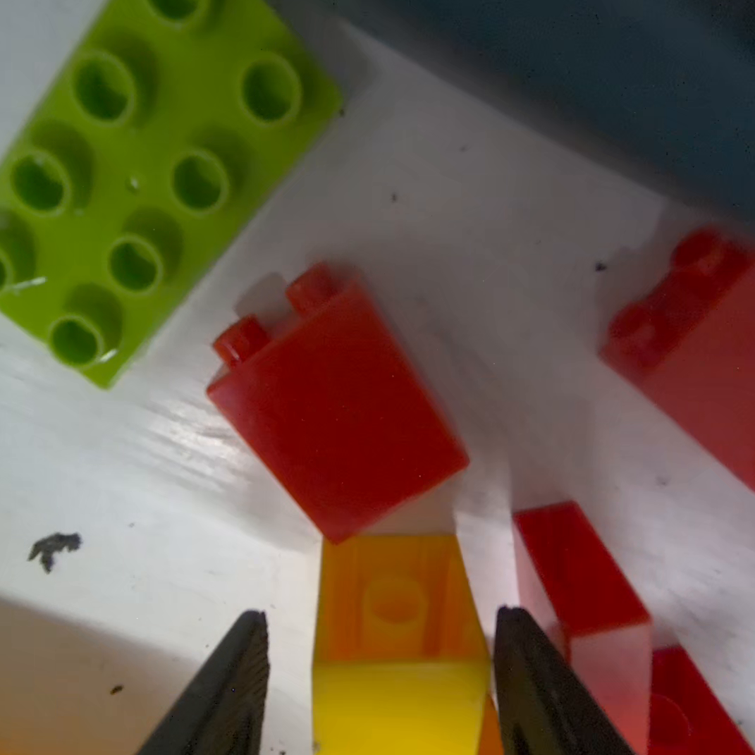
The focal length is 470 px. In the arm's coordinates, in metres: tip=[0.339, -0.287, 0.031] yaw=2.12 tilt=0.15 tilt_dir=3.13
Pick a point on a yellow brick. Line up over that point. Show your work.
Yellow brick: at (399, 711)
Where the gripper would land: (387, 634)
Offset right in the picture ≈ 0.001 m
Offset up in the picture ≈ 0.001 m
Picture right, in the arm's axes = (cos(yaw), sin(yaw)) = (cos(2.12), sin(2.12)) = (-0.522, 0.853)
Picture up, in the arm's axes = (-sin(yaw), cos(yaw)) = (-0.853, -0.522)
Move = offset right × picture right + offset up × picture up = 0.001 × (-0.522, 0.853) + 0.001 × (-0.853, -0.522) = (-0.001, 0.000) m
New position = tip + move = (0.339, -0.287) + (-0.001, 0.000) = (0.338, -0.287) m
Distance to move = √((-0.001)² + 0.000²) = 0.001 m
Already lined up (within 0.02 m)? 0.001 < 0.02, so yes
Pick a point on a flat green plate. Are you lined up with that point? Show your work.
Flat green plate: at (136, 168)
Where the gripper would land: (387, 634)
Offset right in the picture ≈ -0.039 m
Offset up in the picture ≈ 0.082 m
Picture right, in the arm's axes = (cos(yaw), sin(yaw)) = (cos(2.12), sin(2.12)) = (-0.522, 0.853)
Picture up, in the arm's axes = (-sin(yaw), cos(yaw)) = (-0.853, -0.522)
Move = offset right × picture right + offset up × picture up = -0.039 × (-0.522, 0.853) + 0.082 × (-0.853, -0.522) = (-0.050, -0.076) m
New position = tip + move = (0.339, -0.287) + (-0.050, -0.076) = (0.289, -0.363) m
Distance to move = √((-0.050)² + (-0.076)²) = 0.091 m
Lined up (within 0.02 m)? 0.091 ≥ 0.02, so no
